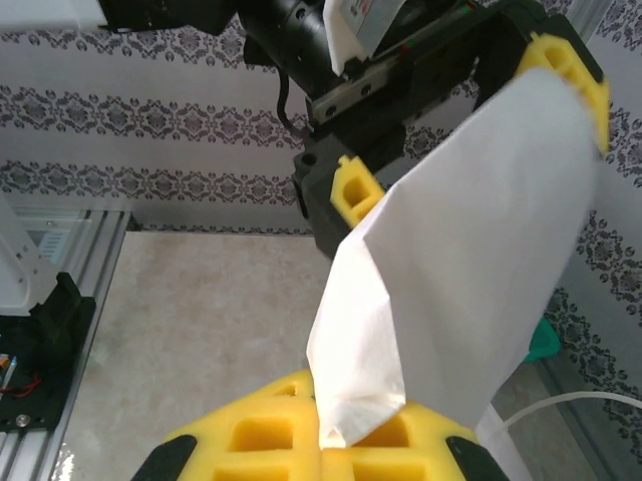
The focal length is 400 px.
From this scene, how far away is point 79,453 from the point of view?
0.463 meters

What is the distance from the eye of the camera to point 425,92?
19.7cm

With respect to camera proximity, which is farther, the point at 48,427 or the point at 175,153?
the point at 175,153

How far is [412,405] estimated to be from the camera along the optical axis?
7.3 centimetres

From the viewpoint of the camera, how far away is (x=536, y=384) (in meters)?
0.646

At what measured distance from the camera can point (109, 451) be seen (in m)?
0.470

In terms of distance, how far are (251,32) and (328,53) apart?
68mm

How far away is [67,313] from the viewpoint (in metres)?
0.478

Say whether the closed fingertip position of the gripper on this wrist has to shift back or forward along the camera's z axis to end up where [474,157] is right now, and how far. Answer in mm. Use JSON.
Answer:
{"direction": "forward", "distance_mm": 22}

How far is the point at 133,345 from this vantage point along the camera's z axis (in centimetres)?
57.3

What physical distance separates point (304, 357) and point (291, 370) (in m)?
0.030

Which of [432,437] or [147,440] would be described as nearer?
[432,437]

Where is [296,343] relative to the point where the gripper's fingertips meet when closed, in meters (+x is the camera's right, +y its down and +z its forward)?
(-0.040, 0.121, 0.531)

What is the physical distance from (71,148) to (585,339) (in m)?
0.901

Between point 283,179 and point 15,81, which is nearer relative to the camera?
point 15,81

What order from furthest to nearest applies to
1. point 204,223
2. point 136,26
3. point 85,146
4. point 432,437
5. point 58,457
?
point 204,223 > point 85,146 > point 58,457 > point 136,26 > point 432,437

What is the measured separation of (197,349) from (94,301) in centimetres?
18.2

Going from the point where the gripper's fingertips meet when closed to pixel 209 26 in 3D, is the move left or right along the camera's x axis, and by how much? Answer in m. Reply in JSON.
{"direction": "left", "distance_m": 0.061}

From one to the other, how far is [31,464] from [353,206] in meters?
0.519

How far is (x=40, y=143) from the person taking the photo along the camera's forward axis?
646 mm

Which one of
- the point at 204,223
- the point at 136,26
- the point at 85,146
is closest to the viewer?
the point at 136,26

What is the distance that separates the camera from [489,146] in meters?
0.117

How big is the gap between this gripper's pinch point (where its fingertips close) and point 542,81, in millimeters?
126

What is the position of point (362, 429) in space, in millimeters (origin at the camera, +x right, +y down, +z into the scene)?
(7, 31, 67)

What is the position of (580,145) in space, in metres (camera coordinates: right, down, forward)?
(0.088, -0.034, 0.133)

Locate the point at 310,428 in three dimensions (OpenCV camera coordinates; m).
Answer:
(-0.002, 0.031, 0.066)

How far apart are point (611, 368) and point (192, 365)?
2.026 feet
